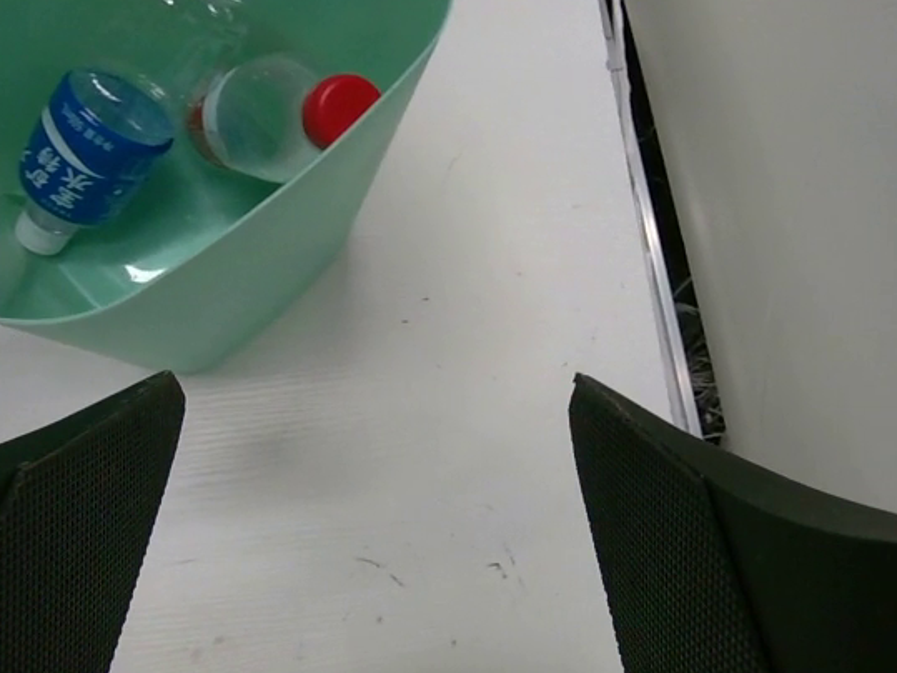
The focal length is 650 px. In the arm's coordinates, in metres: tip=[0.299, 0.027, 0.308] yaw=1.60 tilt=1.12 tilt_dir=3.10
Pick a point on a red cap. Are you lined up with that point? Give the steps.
Red cap: at (340, 100)
Spot straight below the gripper: (324, 441)
Gap right in the picture ≈ -0.007 m (measured parallel to the ground, though from here the point appears right of the landing spot)
Gap up in the picture ≈ 0.121 m
Picture right, in the arm's axes = (cos(yaw), sin(yaw)) = (cos(1.60), sin(1.60)) = (-0.029, 1.000)
Picture up, in the arm's axes = (-sin(yaw), cos(yaw)) = (-1.000, -0.029)
Move = gap right · picture right + gap up · picture up = -0.007 · (-0.029, 1.000) + 0.121 · (-1.000, -0.029) = (-0.121, -0.011) m
Target = tip + move = (0.299, 0.027) + (-0.121, -0.011) = (0.178, 0.016) m
Length of the move = √((-0.121)² + (-0.011)²) = 0.121 m
Lined up (within 0.02 m)? 0.121 ≥ 0.02, so no
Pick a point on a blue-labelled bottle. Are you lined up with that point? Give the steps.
Blue-labelled bottle: at (95, 142)
Spot straight below the gripper: (324, 441)
Gap right in the picture ≈ -0.130 m
Gap up in the picture ≈ 0.146 m
Picture right, in the arm's axes = (cos(yaw), sin(yaw)) = (cos(1.60), sin(1.60)) = (-0.029, 1.000)
Picture up, in the arm's axes = (-sin(yaw), cos(yaw)) = (-1.000, -0.029)
Move = gap right · picture right + gap up · picture up = -0.130 · (-0.029, 1.000) + 0.146 · (-1.000, -0.029) = (-0.142, -0.134) m
Target = tip + move = (0.299, 0.027) + (-0.142, -0.134) = (0.157, -0.107) m
Length of the move = √((-0.142)² + (-0.134)²) = 0.195 m
Lined up (within 0.02 m)? 0.195 ≥ 0.02, so no
